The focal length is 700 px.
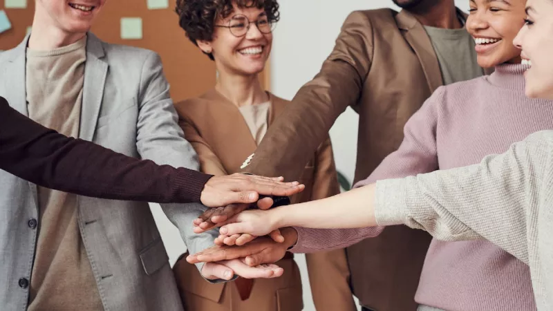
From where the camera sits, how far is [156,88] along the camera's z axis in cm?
171

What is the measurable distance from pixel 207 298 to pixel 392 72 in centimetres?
76

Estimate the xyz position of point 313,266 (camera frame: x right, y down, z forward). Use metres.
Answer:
(0.10, 0.30, 1.88)

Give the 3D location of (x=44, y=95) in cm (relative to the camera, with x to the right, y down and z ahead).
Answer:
(-55, -14, 164)

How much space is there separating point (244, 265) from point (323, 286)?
0.46 m

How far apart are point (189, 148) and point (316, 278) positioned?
1.67 feet

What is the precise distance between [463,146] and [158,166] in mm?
654

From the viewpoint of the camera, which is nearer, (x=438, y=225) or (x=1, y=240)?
(x=438, y=225)

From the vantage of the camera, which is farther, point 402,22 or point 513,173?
point 402,22

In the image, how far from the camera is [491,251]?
1370 millimetres

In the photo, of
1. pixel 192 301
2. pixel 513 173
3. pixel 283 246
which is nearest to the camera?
pixel 513 173

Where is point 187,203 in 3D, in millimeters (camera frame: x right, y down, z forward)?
(-201, 109, 1575)

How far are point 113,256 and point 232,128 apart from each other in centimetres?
47

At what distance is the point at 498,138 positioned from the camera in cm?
142

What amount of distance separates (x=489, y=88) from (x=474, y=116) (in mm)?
72

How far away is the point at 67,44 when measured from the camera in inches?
66.4

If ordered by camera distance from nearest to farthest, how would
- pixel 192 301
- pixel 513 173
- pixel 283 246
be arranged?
pixel 513 173
pixel 283 246
pixel 192 301

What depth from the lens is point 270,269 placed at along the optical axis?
1.42m

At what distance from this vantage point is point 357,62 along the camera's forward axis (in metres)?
1.85

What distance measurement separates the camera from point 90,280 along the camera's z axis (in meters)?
1.60

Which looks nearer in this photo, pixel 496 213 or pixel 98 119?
pixel 496 213

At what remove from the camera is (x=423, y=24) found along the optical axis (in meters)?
1.94

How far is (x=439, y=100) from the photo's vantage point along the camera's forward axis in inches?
60.3
